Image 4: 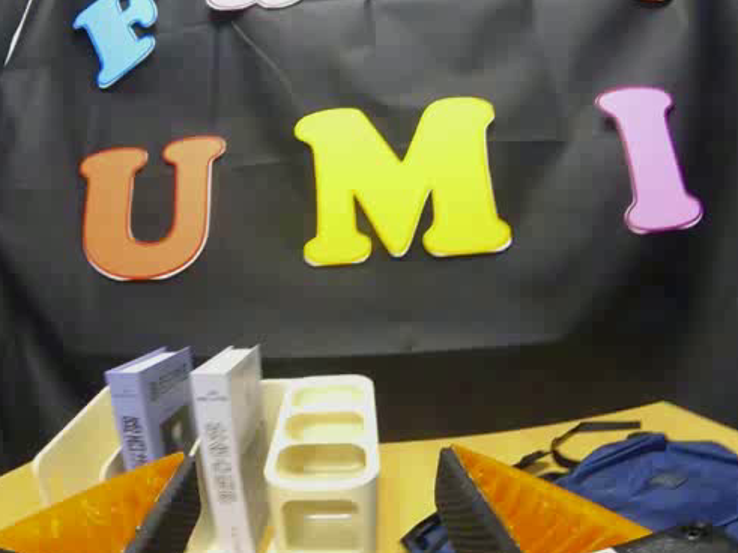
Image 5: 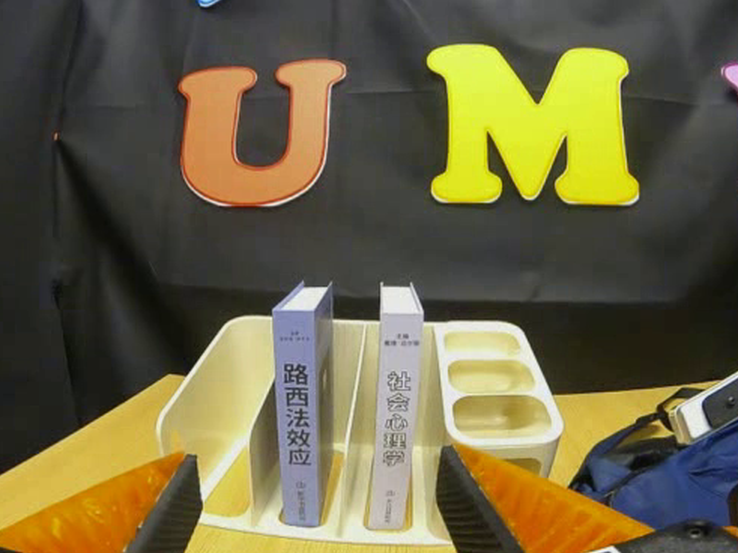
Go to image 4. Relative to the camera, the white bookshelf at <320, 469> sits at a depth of four hundred fourteen millimetres.
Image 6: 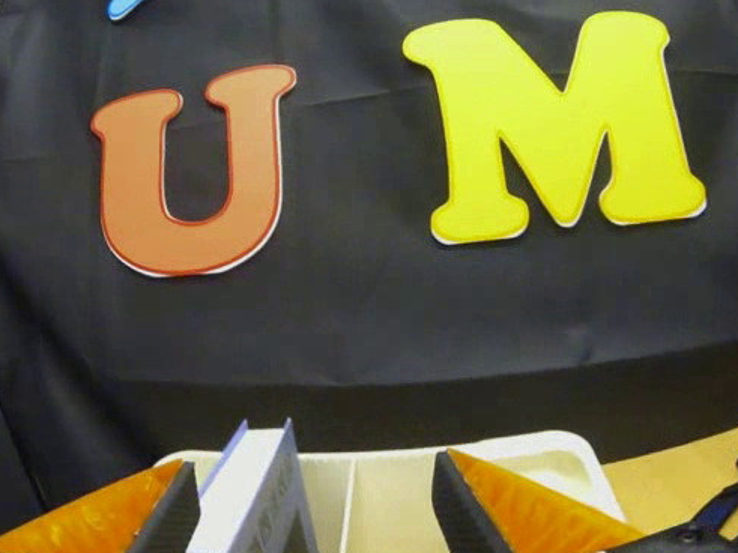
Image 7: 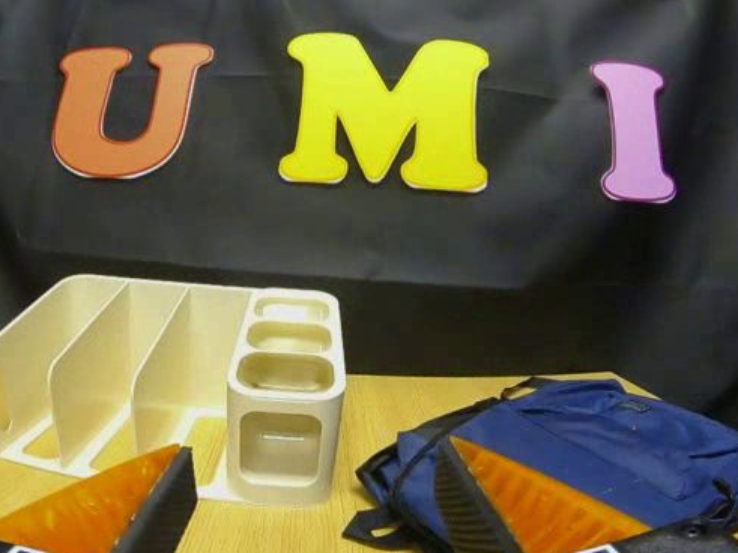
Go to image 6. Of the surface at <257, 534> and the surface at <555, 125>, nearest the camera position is the surface at <257, 534>.
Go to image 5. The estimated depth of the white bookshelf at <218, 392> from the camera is four hundred seventy-nine millimetres.
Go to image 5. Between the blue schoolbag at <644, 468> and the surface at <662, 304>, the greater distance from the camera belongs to the surface at <662, 304>.
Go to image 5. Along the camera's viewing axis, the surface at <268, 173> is seven hundred thirty-two millimetres out.
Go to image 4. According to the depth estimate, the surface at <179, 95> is seven hundred eighty-two millimetres from the camera.
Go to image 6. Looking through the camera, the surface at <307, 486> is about three hundred twenty-five millimetres away.
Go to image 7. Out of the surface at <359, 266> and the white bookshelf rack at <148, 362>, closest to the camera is the white bookshelf rack at <148, 362>.
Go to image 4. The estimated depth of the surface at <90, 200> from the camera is seven hundred sixty-three millimetres.
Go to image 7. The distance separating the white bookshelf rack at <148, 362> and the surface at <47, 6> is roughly eight hundred fifty millimetres.
